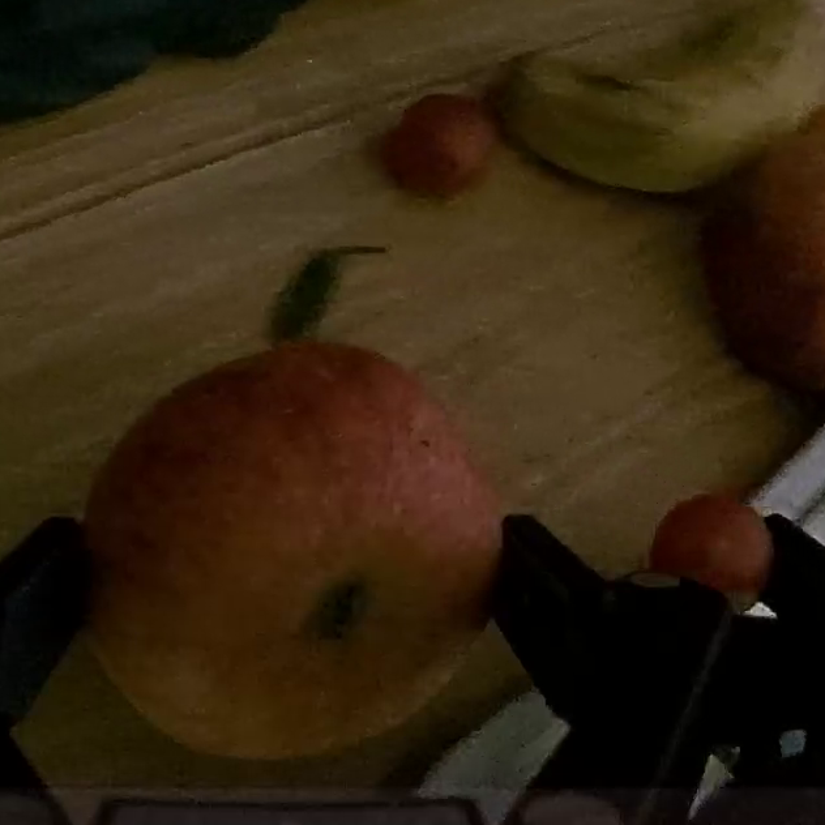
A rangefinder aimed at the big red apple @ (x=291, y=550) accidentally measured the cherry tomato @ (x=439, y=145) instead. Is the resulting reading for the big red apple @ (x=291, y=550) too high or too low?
too high

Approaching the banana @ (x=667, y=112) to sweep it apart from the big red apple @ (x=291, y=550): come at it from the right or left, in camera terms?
left

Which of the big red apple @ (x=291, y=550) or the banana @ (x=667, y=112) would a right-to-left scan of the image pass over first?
the banana

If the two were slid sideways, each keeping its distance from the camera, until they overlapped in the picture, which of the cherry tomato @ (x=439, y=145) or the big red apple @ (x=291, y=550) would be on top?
the big red apple

